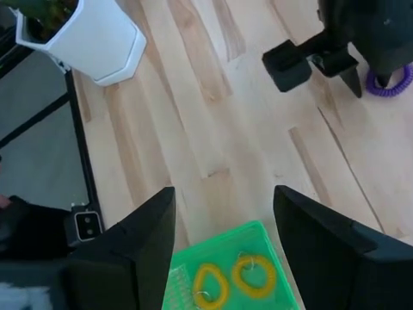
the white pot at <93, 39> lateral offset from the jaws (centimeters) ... left: 16.4
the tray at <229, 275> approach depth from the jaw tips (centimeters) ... 18.0
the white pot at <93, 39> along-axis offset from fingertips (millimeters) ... 323
